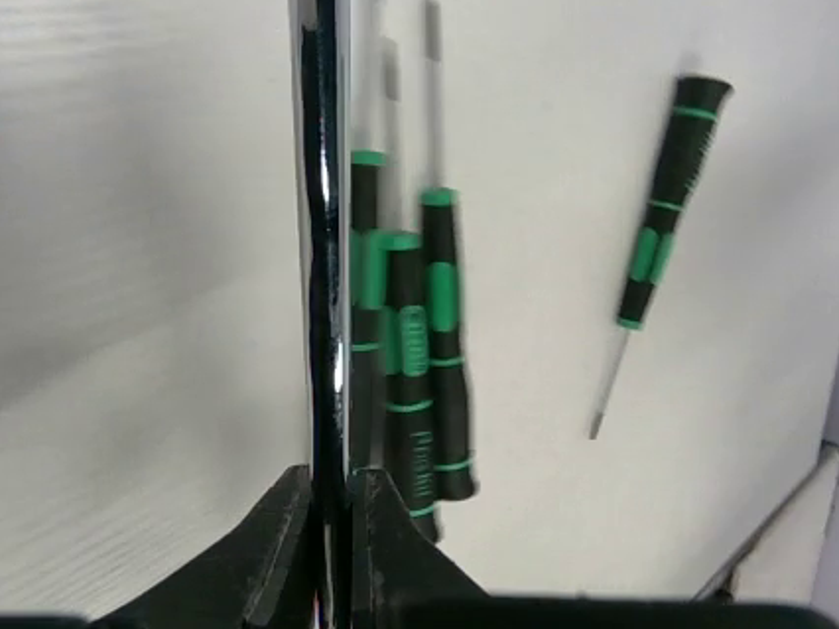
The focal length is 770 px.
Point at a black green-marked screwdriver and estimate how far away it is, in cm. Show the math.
Location: (442, 247)
Edges: (424, 3), (457, 499)
Size in the image = sqrt((457 - 424)^2 + (499 - 3)^2) = 497 px
True size ≈ 14.4 cm
Distance = focal length * true size / size in the image = 770 * 14.4 / 497 = 22.3 cm
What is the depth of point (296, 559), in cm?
10.8
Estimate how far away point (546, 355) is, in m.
0.28
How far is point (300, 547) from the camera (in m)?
0.11
